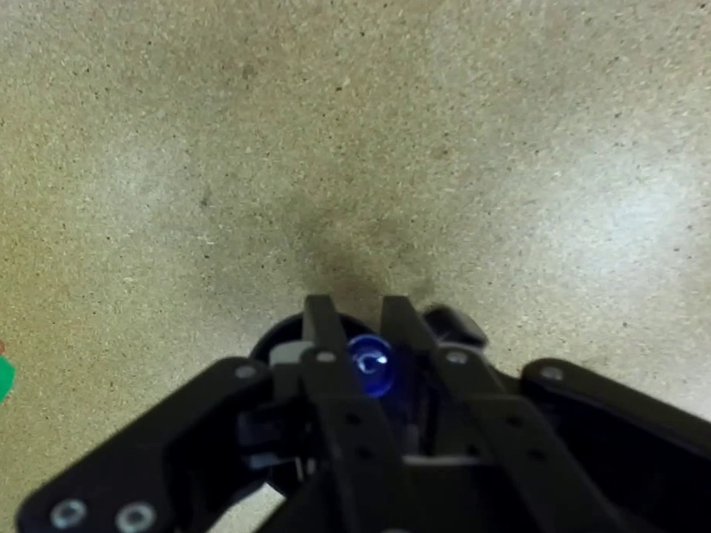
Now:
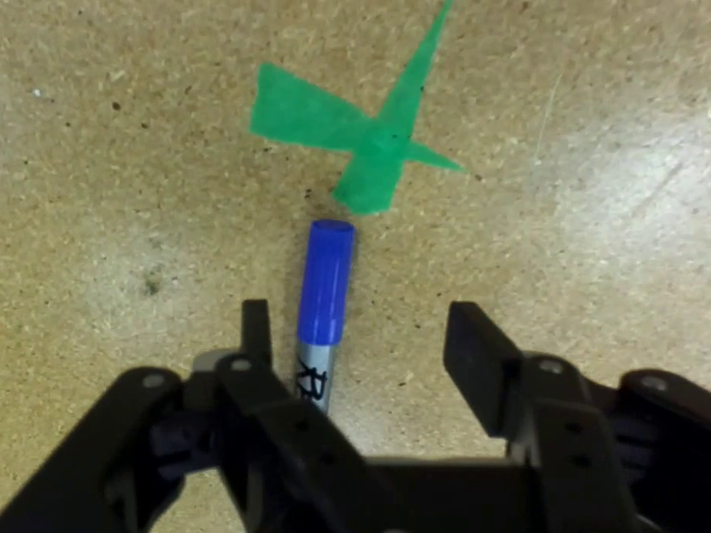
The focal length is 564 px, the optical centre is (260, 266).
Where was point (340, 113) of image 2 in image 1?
out of view
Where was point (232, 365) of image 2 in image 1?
on the gripper
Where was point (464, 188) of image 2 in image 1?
out of view
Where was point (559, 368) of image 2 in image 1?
on the gripper
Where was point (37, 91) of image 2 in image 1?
out of view
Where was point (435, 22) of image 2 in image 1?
out of view
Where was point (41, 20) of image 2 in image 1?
out of view
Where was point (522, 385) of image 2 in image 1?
on the gripper
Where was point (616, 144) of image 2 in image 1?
out of view
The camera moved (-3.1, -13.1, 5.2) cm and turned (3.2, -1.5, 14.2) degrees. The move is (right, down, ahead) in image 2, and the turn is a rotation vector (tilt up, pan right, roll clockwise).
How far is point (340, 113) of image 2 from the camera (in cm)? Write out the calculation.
Same point in image 1: out of view, so can't triangulate
Estimated depth ~ 20.0 cm
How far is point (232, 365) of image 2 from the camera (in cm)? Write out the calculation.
Same point in image 1: it moves with the camera, so can't triangulate
Estimated depth ~ 12.3 cm
